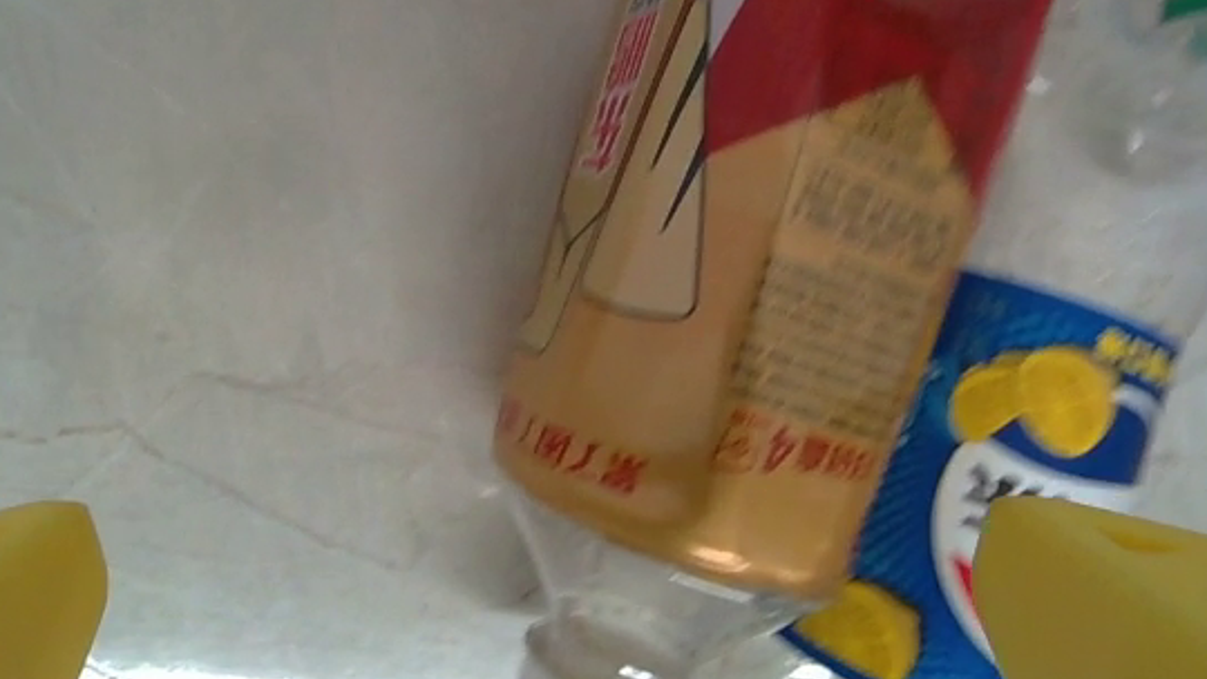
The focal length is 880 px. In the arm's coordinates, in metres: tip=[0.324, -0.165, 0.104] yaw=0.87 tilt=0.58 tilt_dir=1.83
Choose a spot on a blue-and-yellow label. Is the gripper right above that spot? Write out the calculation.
Blue-and-yellow label: pixel (1042, 391)
Spot straight below the gripper: (384, 401)
Gap right in the picture ≈ 0.101 m
Gap up in the picture ≈ 0.004 m
Picture right, in the arm's axes = (cos(yaw), sin(yaw)) = (cos(0.87), sin(0.87)) = (0.645, 0.764)
Picture up, in the arm's axes = (-sin(yaw), cos(yaw)) = (-0.764, 0.645)
Move = gap right · picture right + gap up · picture up = 0.101 · (0.645, 0.764) + 0.004 · (-0.764, 0.645) = (0.062, 0.080) m
Goal = tip + move = (0.324, -0.165) + (0.062, 0.080) = (0.386, -0.085) m
Distance to move = √(0.062² + 0.080²) = 0.101 m
Lined up (within 0.02 m)? 0.101 ≥ 0.02, so no
